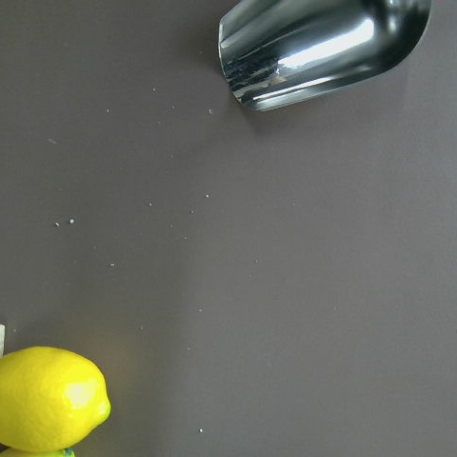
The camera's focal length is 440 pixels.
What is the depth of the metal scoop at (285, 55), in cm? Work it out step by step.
Actual span ≈ 13.2 cm
Opposite edges: (218, 55), (407, 55)
Span in the image = 407 - 218 = 189 px
Depth = focal length · actual span / span in the image = 440 · 13.2 / 189 = 30.7 cm
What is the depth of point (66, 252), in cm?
33.3
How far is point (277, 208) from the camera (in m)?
0.334
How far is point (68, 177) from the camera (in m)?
0.330
